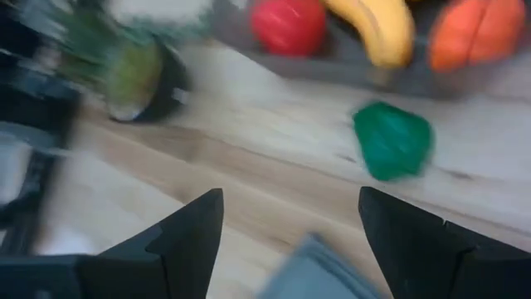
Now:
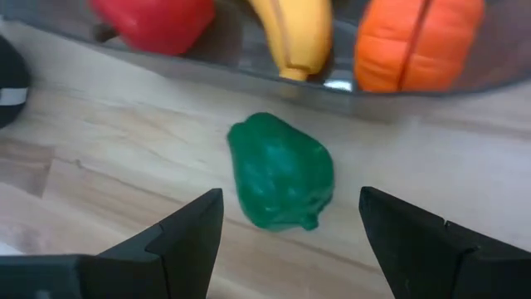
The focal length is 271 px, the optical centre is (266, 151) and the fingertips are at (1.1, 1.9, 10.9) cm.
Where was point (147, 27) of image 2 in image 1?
[289, 42]
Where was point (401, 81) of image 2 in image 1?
[468, 61]
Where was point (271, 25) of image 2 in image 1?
[368, 32]
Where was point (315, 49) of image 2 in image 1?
[402, 50]
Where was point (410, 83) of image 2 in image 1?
[474, 63]
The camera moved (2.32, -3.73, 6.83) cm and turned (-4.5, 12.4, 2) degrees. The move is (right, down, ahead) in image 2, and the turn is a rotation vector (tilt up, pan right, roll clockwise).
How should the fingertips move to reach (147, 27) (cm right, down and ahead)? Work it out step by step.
Match in image 1: (289, 42)
Lens distortion: small
With the camera's turn undone = (289, 42) rotated by (4.5, -12.4, -2) degrees = (225, 16)
Shift in x = 225 - 147 = 78 px
Pixels from centre = 225 - 266 = -41 px
Depth = (focal length * move right - pixels from centre * move ahead) / shift = (271 * 2.32 - (-41) * 6.83) / 78 = (628.72 - (-280.03)) / 78 = 908.75 / 78 = 11.7 cm
Right of the camera = (x - centre x) * depth / focal length = (147 - 266) * 11.7 / 271 = -5.1 cm
Down from the camera = (y - centre y) * depth / focal length = (27 - 151) * 11.7 / 271 = -5.4 cm
From the fingertips = (right, down, depth) - fingertips = (-5.1, -5.4, 11.7) - (1.1, 1.9, 10.9) = (-6.2, -7.3, 0.8) cm
Would the fingertips close on that exact spot? no
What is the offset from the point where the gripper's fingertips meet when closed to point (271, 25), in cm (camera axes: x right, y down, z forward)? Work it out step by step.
Match in image 1: (368, 32)
Lens distortion: small
With the camera's turn undone = (368, 32) rotated by (4.5, -12.4, -2) degrees = (303, 11)
Shift in x = 303 - 271 = 32 px
Pixels from centre = 303 - 266 = 37 px
Depth = (focal length * move right - pixels from centre * move ahead) / shift = (271 * 2.32 - 37 * 6.83) / 32 = (628.72 - 252.71) / 32 = 376.01 / 32 = 11.8 cm
Right of the camera = (x - centre x) * depth / focal length = (271 - 266) * 11.8 / 271 = 0.2 cm
Down from the camera = (y - centre y) * depth / focal length = (25 - 151) * 11.8 / 271 = -5.5 cm
From the fingertips = (right, down, depth) - fingertips = (0.2, -5.5, 11.8) - (1.1, 1.9, 10.9) = (-0.9, -7.4, 0.9) cm
Would the fingertips close on that exact spot? no
